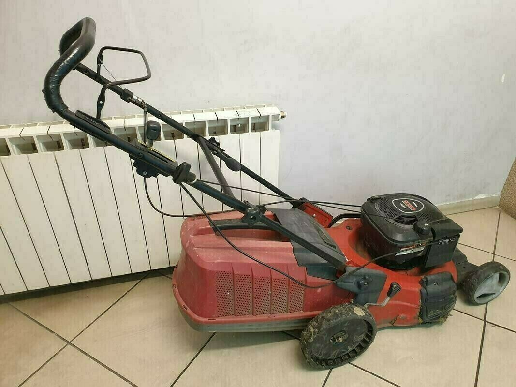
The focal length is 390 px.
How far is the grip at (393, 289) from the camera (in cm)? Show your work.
Edge pixels: (396, 282), (390, 297)
Real size ≈ 5.6 cm
Size in the image = √((396 - 390)² + (297 - 282)²) = 16 px
Depth = focal length × real size / size in the image = 390 × 5.6 / 16 = 136.5 cm
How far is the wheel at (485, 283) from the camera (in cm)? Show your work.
Edge pixels: (465, 299), (507, 267)
Real size ≈ 21.2 cm
Size in the image = √((507 - 465)² + (299 - 267)²) = 53 px
Depth = focal length × real size / size in the image = 390 × 21.2 / 53 = 156.0 cm
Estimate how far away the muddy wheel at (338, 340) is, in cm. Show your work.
Edge pixels: (302, 353), (373, 318)
Real size ≈ 27.2 cm
Size in the image = √((373 - 302)² + (353 - 318)²) = 79 px
Depth = focal length × real size / size in the image = 390 × 27.2 / 79 = 134.3 cm
